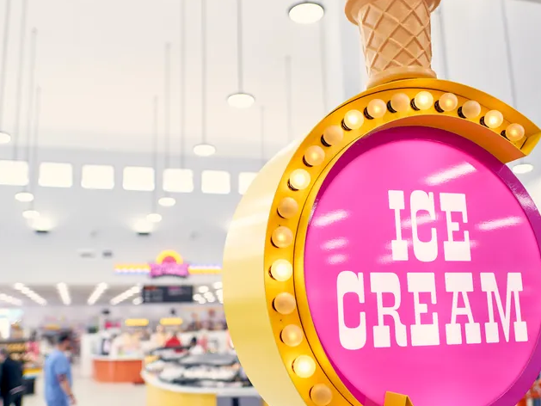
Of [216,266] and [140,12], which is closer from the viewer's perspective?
[140,12]

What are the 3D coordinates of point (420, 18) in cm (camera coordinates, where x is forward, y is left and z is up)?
(102, -25, 31)

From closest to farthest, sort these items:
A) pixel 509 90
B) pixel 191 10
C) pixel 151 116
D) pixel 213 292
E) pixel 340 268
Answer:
pixel 340 268
pixel 191 10
pixel 509 90
pixel 151 116
pixel 213 292

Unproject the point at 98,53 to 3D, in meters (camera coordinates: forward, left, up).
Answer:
(11.70, 3.41, 2.96)

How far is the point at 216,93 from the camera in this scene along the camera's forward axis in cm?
1407

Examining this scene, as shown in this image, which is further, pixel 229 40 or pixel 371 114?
pixel 229 40

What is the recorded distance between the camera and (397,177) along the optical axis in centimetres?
97

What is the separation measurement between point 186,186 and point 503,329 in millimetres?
18217

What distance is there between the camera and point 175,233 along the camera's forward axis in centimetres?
1879

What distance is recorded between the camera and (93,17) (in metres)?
10.2

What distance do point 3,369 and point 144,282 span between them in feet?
28.0

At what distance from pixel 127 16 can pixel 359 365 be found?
10.4m

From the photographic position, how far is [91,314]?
150 feet

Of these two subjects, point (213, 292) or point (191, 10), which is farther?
point (213, 292)

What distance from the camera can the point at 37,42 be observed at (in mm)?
11115

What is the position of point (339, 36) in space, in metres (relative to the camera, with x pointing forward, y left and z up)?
(7.00, -0.80, 1.95)

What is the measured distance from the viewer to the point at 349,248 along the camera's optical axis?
0.89 m

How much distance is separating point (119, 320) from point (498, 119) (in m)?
33.6

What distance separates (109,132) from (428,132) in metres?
17.0

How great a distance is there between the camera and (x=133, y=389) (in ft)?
56.3

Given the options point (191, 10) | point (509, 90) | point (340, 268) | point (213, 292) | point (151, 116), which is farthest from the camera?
point (213, 292)

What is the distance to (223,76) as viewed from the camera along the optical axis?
13.0 meters

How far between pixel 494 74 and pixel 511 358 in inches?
487
